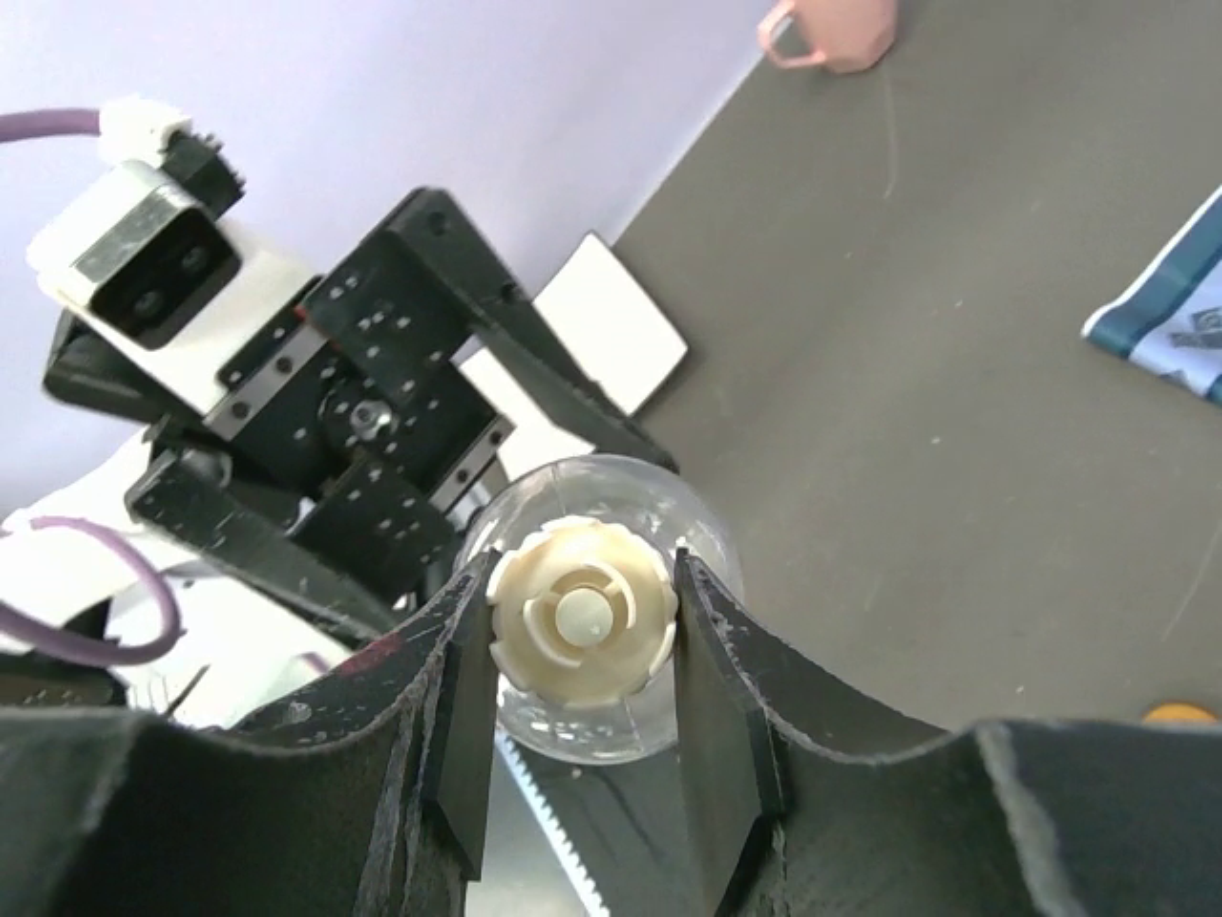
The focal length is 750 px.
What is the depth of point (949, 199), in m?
0.575
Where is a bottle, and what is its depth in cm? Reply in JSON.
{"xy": [587, 533], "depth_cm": 12.8}
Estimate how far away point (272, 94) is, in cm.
59.3
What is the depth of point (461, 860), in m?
0.092
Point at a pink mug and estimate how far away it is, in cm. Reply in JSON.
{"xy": [850, 33], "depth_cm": 62.6}
